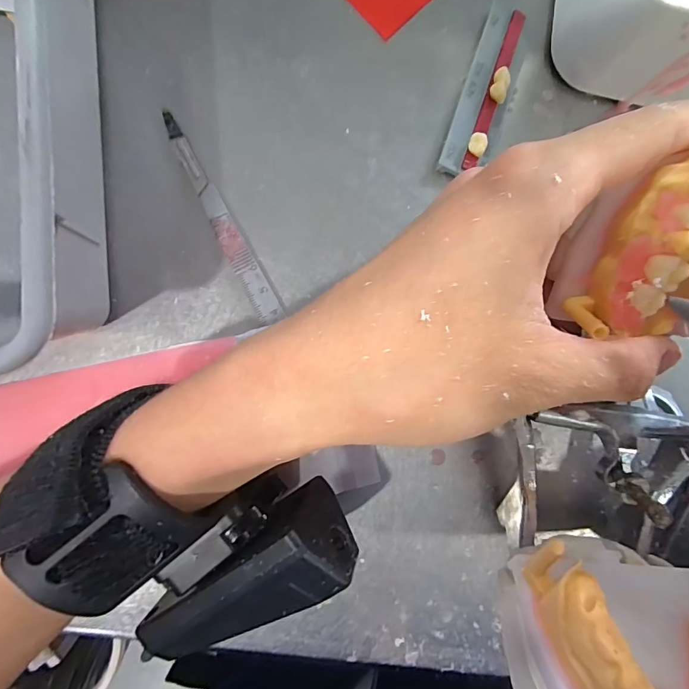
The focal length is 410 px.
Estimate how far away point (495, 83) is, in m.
0.173
